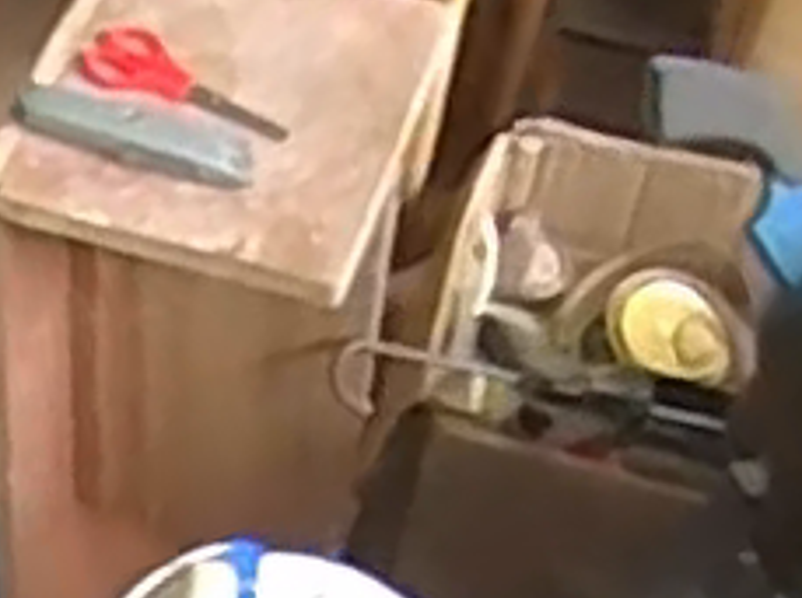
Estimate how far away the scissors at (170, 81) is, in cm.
130.3
